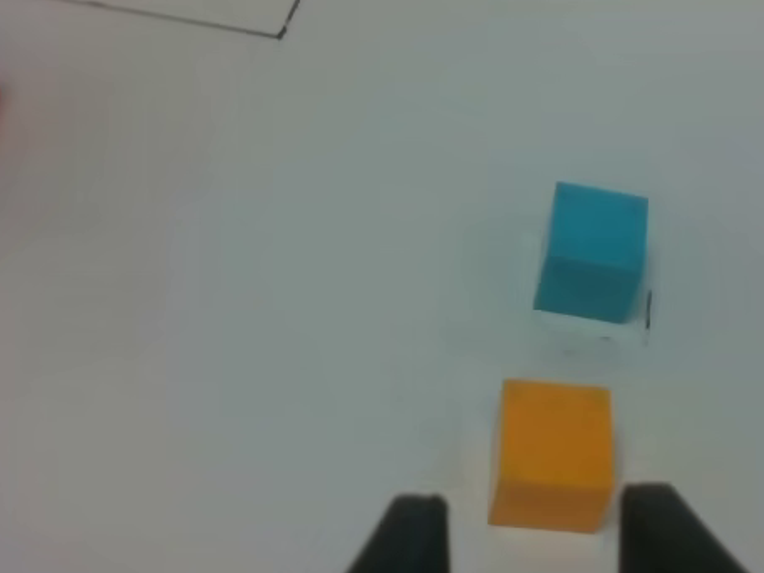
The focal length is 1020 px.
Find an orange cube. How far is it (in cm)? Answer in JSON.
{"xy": [553, 456], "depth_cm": 35.0}
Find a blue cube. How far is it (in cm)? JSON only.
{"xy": [592, 255], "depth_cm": 41.0}
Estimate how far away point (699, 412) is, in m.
0.42
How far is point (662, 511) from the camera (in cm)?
11.1
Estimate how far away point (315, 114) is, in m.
0.50
